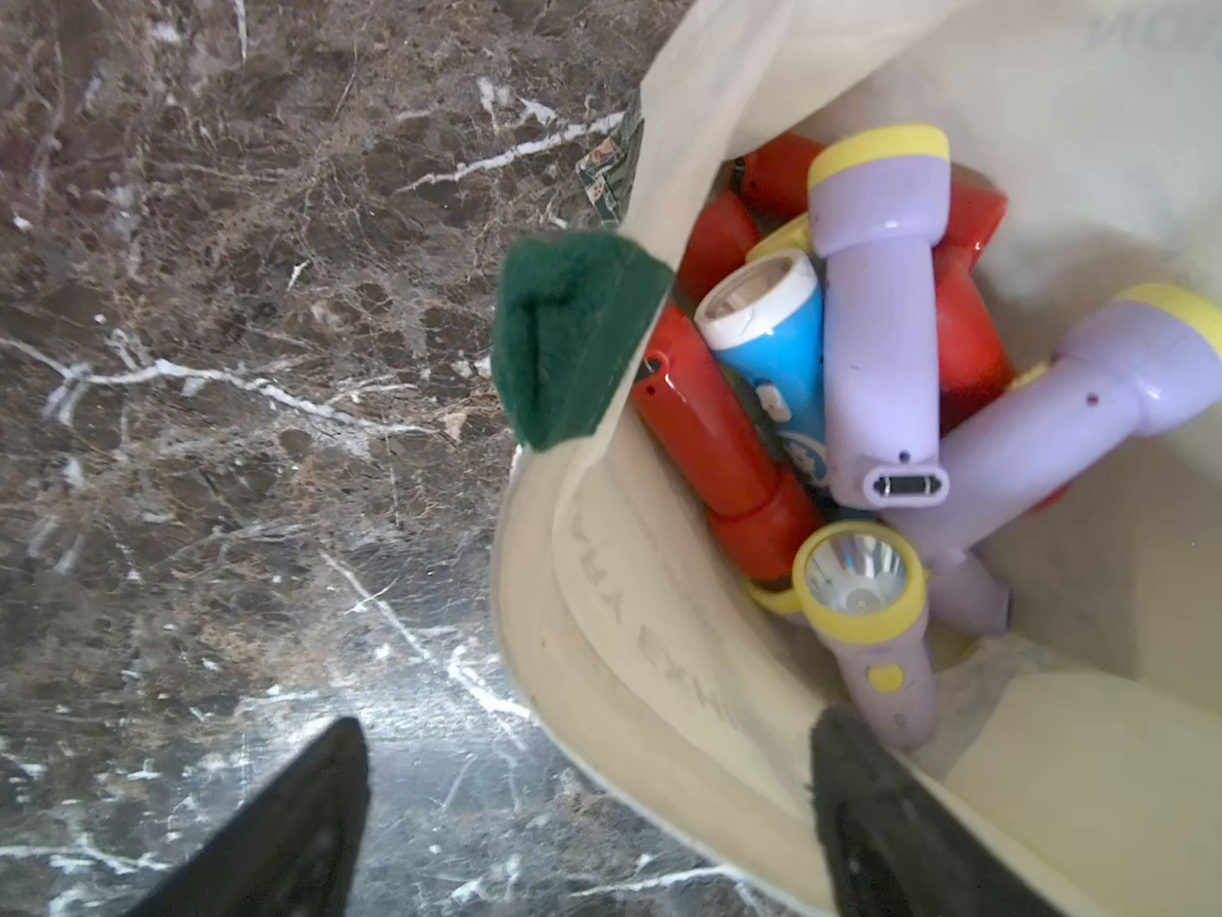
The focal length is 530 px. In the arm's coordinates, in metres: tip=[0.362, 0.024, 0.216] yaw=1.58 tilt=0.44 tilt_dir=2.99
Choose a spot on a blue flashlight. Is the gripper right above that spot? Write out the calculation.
Blue flashlight: pixel (758, 315)
Spot straight below the gripper: (563, 526)
Error right in the picture ~ 0.069 m
Error up in the picture ~ 0.091 m
Picture right, in the arm's axes = (cos(yaw), sin(yaw)) = (cos(1.58), sin(1.58)) = (-0.009, 1.000)
Picture up, in the arm's axes = (-sin(yaw), cos(yaw)) = (-1.000, -0.009)
Move = error right * picture right + error up * picture up = 0.069 * (-0.009, 1.000) + 0.091 * (-1.000, -0.009) = (-0.092, 0.068) m
New position = tip + move = (0.362, 0.024) + (-0.092, 0.068) = (0.270, 0.092) m
Length of the move = sqrt((-0.092)**2 + 0.068**2) = 0.114 m
Lined up (within 0.02 m)? 0.114 >= 0.02, so no
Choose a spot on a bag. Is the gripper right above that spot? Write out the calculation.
Bag: pixel (1137, 756)
Spot straight below the gripper: (563, 526)
Error right in the picture ~ 0.205 m
Error up in the picture ~ -0.058 m
Picture right, in the arm's axes = (cos(yaw), sin(yaw)) = (cos(1.58), sin(1.58)) = (-0.009, 1.000)
Picture up, in the arm's axes = (-sin(yaw), cos(yaw)) = (-1.000, -0.009)
Move = error right * picture right + error up * picture up = 0.205 * (-0.009, 1.000) + (-0.058) * (-1.000, -0.009) = (0.056, 0.206) m
New position = tip + move = (0.362, 0.024) + (0.056, 0.206) = (0.418, 0.230) m
Length of the move = sqrt(0.056**2 + 0.206**2) = 0.213 m
Lined up (within 0.02 m)? 0.213 >= 0.02, so no
